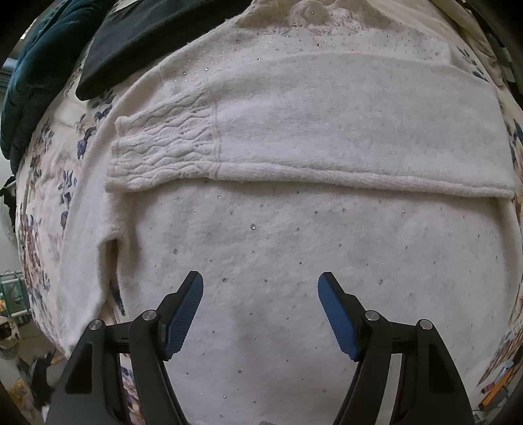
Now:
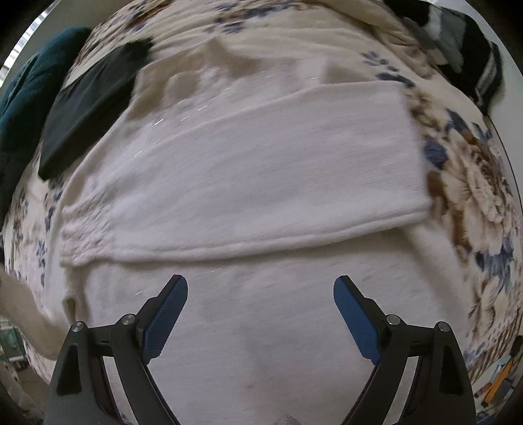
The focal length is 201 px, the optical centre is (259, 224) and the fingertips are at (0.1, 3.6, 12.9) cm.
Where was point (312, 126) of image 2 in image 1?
[451, 95]
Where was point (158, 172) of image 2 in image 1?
[297, 81]
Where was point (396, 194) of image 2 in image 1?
[502, 172]
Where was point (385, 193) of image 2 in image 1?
[496, 169]
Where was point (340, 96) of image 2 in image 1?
[466, 81]
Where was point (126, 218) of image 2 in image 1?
[249, 123]
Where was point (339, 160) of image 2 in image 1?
[470, 130]
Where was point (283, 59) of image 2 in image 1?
[410, 28]
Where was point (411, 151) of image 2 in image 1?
[507, 143]
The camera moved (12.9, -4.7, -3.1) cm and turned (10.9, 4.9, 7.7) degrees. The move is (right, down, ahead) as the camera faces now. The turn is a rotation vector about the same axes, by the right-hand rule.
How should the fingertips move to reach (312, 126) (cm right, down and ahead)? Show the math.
In image 1: (451, 95)
Lens distortion: too large to triangulate
Depth by eye ~ 17.8 cm
Right of the camera ~ 5.2 cm
Down from the camera ~ -9.7 cm
From the fingertips = (right, down, depth) - fingertips = (5.2, -9.7, 17.8) - (0.1, 3.6, 12.9) = (5.1, -13.3, 4.9) cm
Between the fingers? no
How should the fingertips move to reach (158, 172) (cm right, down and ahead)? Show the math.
In image 1: (297, 81)
Lens distortion: too large to triangulate
Depth by eye ~ 21.7 cm
Right of the camera ~ -12.4 cm
Down from the camera ~ -6.3 cm
From the fingertips = (right, down, depth) - fingertips = (-12.4, -6.3, 21.7) - (0.1, 3.6, 12.9) = (-12.5, -9.9, 8.8) cm
Between the fingers? no
